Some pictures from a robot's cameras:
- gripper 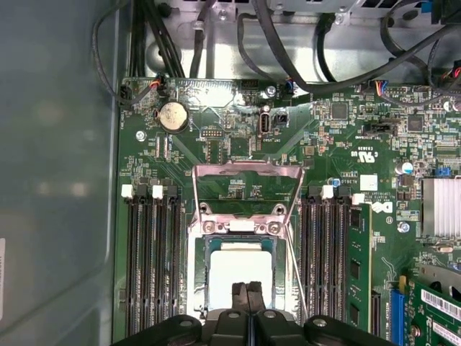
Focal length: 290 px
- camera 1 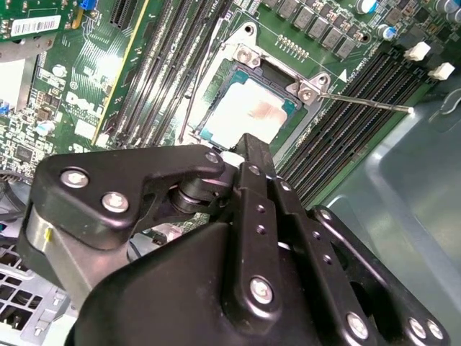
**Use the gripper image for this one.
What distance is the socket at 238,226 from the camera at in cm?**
20.4 cm.

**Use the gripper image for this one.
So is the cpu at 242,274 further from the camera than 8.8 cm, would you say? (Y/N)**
Y.

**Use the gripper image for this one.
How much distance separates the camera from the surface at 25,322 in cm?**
11.7 cm.

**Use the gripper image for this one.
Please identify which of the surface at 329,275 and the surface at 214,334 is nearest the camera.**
The surface at 214,334.

